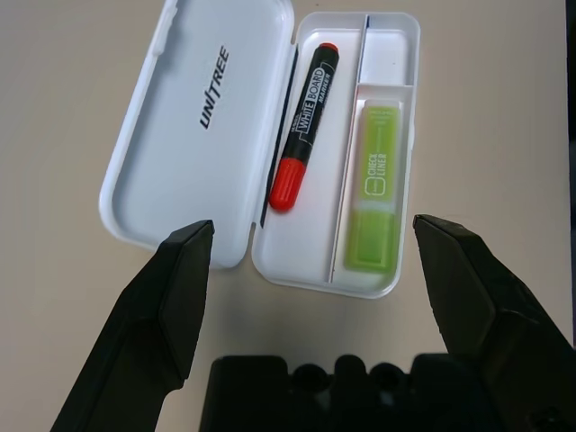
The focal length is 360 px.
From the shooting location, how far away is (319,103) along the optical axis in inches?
9.25

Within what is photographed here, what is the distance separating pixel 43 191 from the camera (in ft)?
0.834

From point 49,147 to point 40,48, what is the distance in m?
0.100

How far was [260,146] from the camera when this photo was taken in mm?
229

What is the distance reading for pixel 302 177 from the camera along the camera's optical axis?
22.7 centimetres

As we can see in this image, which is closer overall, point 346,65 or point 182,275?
point 182,275

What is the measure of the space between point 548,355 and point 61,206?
10.94 inches

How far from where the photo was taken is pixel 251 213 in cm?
21.5

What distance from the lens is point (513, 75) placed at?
0.240m

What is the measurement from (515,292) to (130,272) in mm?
212

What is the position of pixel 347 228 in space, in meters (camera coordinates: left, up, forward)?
(-0.037, -0.007, 0.218)

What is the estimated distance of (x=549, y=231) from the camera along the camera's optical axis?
0.672 feet

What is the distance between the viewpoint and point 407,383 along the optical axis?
0.063 meters

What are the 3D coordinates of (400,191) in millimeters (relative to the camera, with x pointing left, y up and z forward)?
(-69, 16, 217)

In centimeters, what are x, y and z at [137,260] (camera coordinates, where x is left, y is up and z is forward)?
(9.7, -2.8, 22.9)

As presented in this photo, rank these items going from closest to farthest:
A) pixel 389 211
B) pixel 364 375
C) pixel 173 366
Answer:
pixel 364 375, pixel 173 366, pixel 389 211

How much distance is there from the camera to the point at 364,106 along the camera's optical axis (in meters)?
0.239

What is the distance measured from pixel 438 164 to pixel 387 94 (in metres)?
0.059

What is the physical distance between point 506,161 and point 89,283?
0.905 ft

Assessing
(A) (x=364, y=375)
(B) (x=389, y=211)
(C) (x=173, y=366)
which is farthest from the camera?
(B) (x=389, y=211)

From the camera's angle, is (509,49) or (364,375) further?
(509,49)

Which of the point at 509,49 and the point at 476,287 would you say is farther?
the point at 509,49

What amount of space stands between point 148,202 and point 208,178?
40 mm
